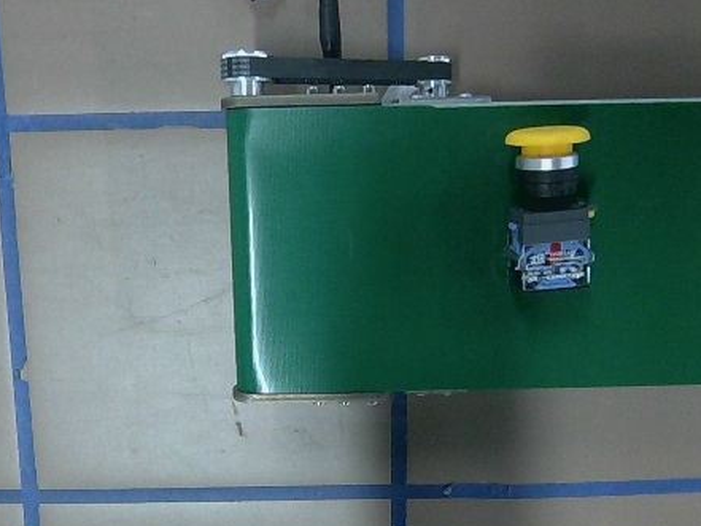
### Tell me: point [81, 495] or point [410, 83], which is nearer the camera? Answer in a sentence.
Point [410, 83] sits closer.

